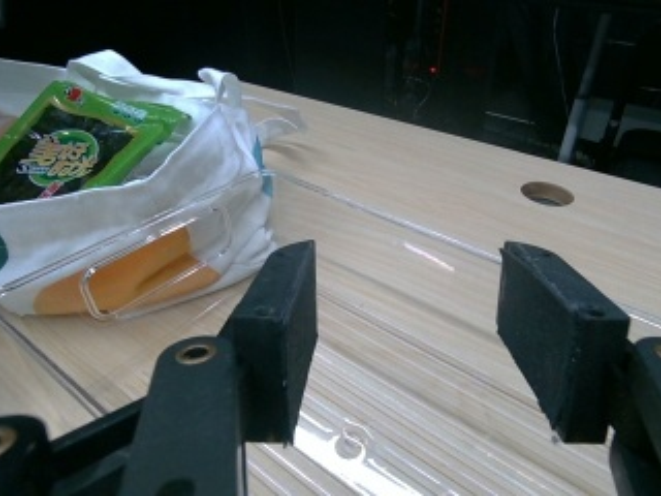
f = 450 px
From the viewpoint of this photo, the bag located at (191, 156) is 25 centimeters away.
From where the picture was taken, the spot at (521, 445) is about 21 centimeters away.
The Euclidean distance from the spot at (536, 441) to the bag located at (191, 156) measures 23 centimeters.
